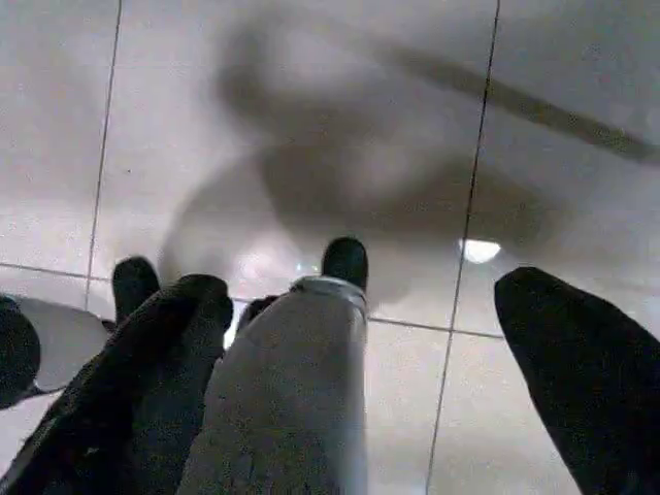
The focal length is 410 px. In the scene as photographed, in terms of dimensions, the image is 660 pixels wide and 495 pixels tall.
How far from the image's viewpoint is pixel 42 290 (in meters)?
0.48

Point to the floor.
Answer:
(309, 103)

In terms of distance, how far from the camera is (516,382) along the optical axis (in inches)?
17.45

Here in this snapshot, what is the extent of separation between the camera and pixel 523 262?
436 millimetres
